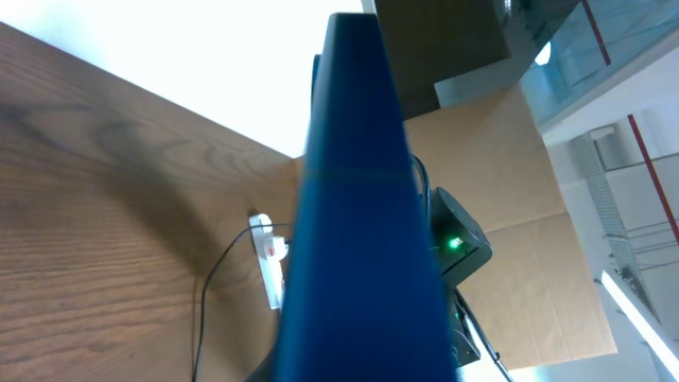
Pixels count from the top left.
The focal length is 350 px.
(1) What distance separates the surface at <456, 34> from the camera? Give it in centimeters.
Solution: About 89cm.
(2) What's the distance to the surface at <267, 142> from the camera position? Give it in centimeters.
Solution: It's about 98cm away.
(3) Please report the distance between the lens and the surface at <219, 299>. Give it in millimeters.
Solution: 571mm or so.
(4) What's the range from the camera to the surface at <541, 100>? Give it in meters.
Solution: Approximately 3.08m.
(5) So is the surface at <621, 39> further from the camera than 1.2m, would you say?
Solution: yes
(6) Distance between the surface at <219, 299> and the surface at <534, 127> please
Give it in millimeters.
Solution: Around 962mm, point to point.
